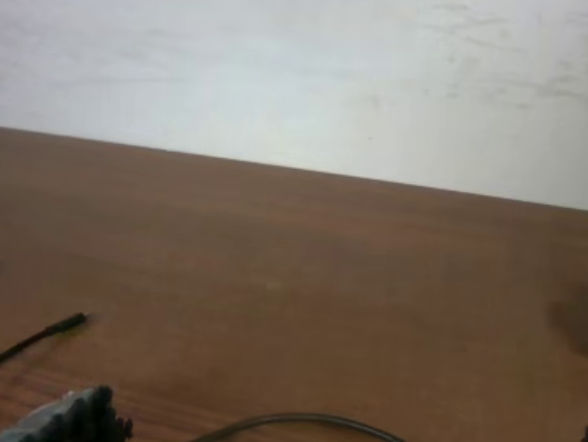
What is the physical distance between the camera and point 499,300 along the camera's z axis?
413mm

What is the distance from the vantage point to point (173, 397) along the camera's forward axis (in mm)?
323

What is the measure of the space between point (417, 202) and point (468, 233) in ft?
0.269

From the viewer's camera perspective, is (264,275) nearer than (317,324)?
No

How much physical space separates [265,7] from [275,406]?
438mm

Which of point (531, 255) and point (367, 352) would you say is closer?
point (367, 352)

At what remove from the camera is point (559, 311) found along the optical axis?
399mm

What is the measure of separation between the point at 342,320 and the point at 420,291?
0.080 metres

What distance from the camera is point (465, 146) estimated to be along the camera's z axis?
0.579 m

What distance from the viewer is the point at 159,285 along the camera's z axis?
0.431 meters

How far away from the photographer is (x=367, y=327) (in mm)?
384

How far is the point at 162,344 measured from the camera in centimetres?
36.7

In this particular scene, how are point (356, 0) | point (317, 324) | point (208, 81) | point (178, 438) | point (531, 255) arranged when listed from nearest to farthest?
1. point (178, 438)
2. point (317, 324)
3. point (531, 255)
4. point (356, 0)
5. point (208, 81)

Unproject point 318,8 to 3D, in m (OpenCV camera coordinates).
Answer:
(0.029, -0.232, 0.559)

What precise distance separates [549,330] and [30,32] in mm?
678

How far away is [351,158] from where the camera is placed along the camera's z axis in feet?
2.054

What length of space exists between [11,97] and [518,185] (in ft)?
2.178

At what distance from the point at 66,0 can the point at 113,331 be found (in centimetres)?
44.7

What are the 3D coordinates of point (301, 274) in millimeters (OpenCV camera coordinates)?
(9, 47, 446)

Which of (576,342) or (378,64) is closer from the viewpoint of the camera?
(576,342)

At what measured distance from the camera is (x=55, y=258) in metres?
0.463

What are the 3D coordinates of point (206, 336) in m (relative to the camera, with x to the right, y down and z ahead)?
(-0.061, 0.083, 0.373)

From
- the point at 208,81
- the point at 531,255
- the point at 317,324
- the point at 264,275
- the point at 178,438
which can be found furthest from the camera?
the point at 208,81
